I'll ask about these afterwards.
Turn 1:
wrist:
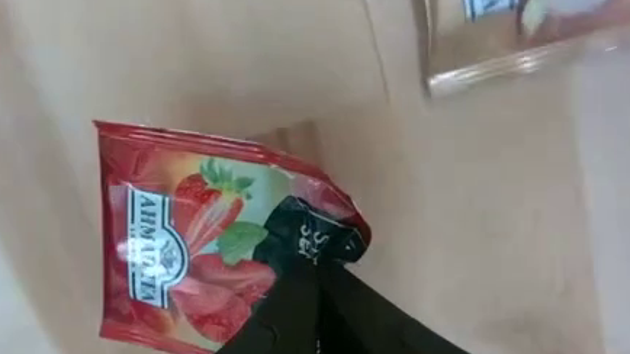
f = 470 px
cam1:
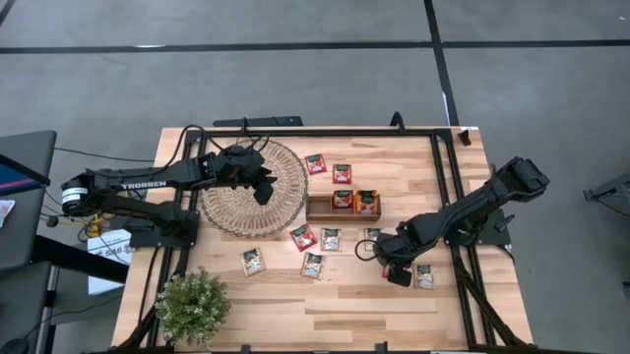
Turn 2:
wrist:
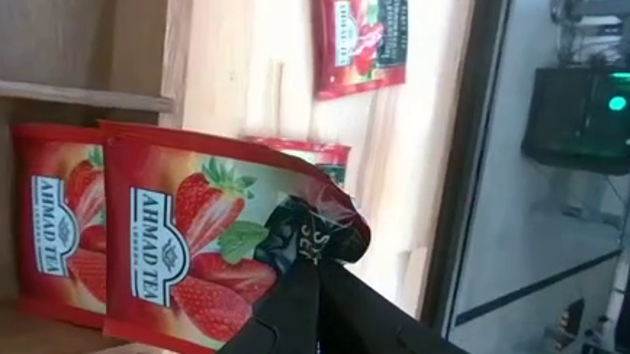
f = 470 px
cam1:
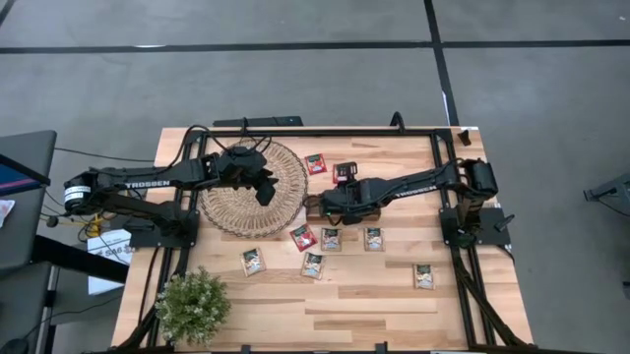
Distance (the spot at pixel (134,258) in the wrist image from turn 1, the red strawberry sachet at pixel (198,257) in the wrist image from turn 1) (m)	0.021
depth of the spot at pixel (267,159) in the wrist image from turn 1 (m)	0.111
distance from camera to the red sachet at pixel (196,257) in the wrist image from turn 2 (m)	0.119
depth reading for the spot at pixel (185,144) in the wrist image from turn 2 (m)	0.118
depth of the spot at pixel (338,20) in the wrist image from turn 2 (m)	0.242
